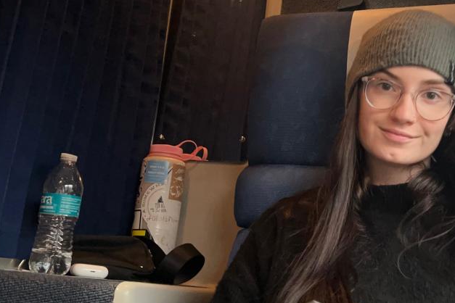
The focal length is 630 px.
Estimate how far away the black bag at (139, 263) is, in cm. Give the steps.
Endpoints: (72, 253), (204, 265)
True size ≈ 28.4 cm
Size in the image = √((204 − 72)² + (265 − 253)²) = 133 px
Depth = focal length × true size / size in the image = 630 × 28.4 / 133 = 134.5 cm
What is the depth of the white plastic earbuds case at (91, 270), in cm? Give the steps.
Endpoints: (70, 268), (108, 273)
True size ≈ 7.2 cm
Size in the image = √((108 − 70)² + (273 − 268)²) = 38 px
Depth = focal length × true size / size in the image = 630 × 7.2 / 38 = 119.4 cm
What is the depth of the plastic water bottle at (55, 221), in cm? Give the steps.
Endpoints: (70, 153), (46, 273)
True size ≈ 26.5 cm
Size in the image = √((70 − 46)² + (273 − 153)²) = 122 px
Depth = focal length × true size / size in the image = 630 × 26.5 / 122 = 136.8 cm
